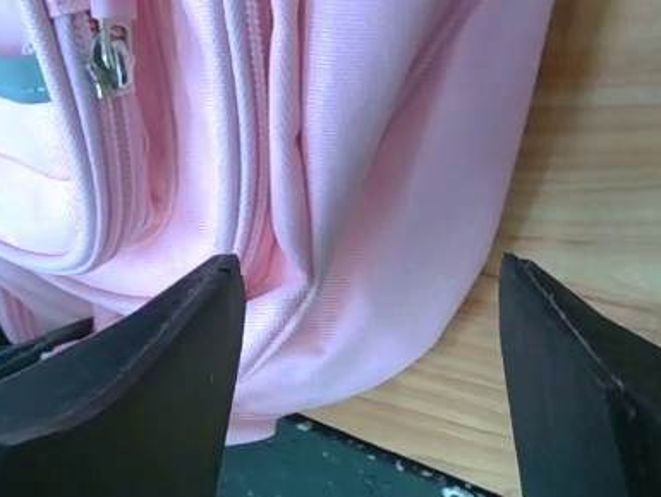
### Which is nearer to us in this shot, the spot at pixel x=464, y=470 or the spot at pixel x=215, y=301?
the spot at pixel x=215, y=301

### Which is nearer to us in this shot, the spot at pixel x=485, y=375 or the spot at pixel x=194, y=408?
the spot at pixel x=194, y=408

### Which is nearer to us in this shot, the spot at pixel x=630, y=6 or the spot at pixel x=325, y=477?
the spot at pixel x=630, y=6

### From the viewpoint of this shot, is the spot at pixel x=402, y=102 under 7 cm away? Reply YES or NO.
NO

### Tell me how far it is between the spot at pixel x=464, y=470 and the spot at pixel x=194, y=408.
13.6 cm

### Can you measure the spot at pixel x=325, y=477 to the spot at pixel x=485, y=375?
9.5 cm

